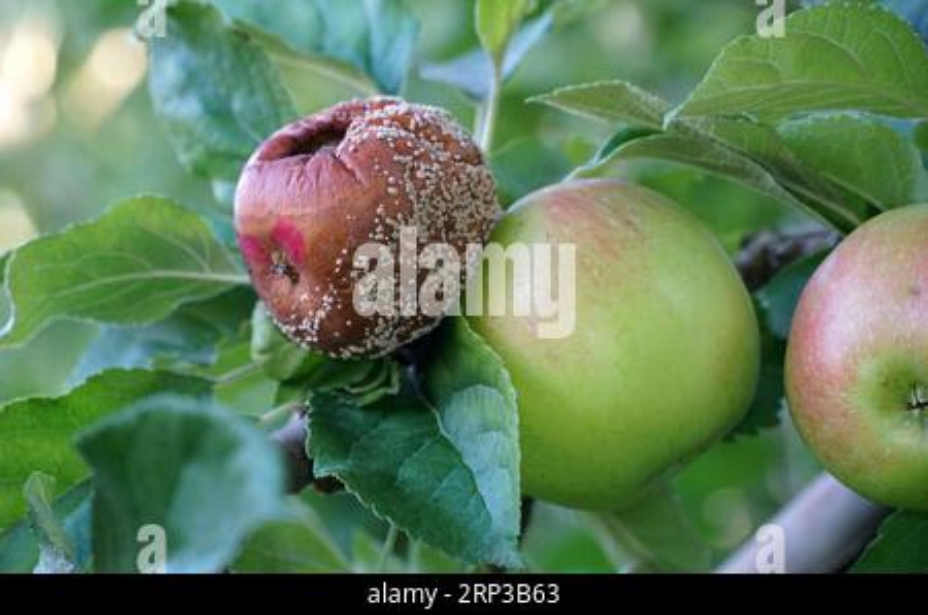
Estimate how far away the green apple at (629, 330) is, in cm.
50.8
